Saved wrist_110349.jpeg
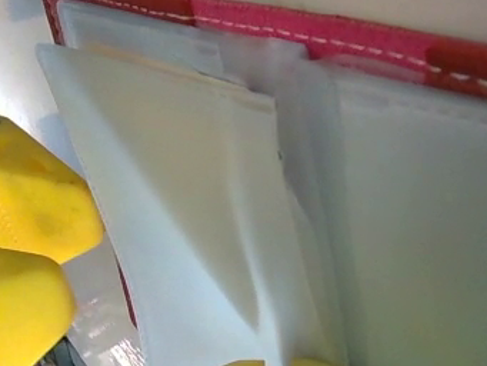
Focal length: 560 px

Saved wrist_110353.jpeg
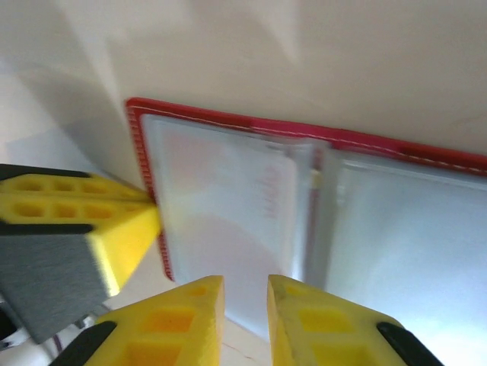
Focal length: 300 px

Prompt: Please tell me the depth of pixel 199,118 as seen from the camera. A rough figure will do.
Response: The camera is 4 inches from pixel 199,118.

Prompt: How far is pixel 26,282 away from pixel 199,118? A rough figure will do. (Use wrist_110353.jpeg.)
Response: Roughly 3 inches in a straight line.

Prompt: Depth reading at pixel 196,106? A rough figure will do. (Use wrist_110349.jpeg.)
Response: Roughly 4 inches.

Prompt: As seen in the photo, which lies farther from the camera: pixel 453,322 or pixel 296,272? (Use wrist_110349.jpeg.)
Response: Looks like pixel 296,272.

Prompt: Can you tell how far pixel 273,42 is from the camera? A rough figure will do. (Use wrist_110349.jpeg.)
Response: 3 inches from the camera.

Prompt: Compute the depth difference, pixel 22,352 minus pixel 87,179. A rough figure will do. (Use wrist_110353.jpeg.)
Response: Roughly 14 inches.

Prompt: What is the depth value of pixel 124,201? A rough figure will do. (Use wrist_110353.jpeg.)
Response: The camera is 5 inches from pixel 124,201.

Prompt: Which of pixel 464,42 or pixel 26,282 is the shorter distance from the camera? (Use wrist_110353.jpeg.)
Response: Pixel 464,42, by the look of it.

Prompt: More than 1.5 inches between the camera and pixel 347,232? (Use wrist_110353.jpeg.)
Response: yes

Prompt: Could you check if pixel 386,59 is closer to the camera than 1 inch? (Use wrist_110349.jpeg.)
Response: no

